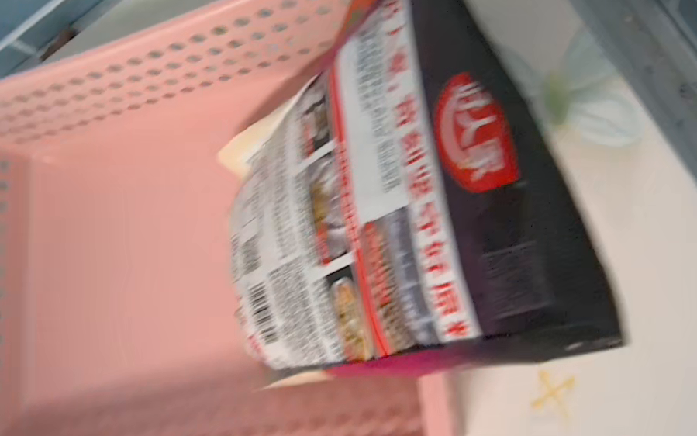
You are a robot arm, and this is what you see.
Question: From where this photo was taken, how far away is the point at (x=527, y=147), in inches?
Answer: The depth is 6.9in.

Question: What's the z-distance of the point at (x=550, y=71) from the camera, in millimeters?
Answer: The point at (x=550, y=71) sits about 300mm away.

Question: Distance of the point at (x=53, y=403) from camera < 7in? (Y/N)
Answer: N

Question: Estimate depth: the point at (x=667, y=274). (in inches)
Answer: Close to 10.3in.

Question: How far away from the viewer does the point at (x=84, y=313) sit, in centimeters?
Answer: 40.8cm.

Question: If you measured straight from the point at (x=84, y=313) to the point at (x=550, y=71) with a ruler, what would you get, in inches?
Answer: Best guess: 14.1in.

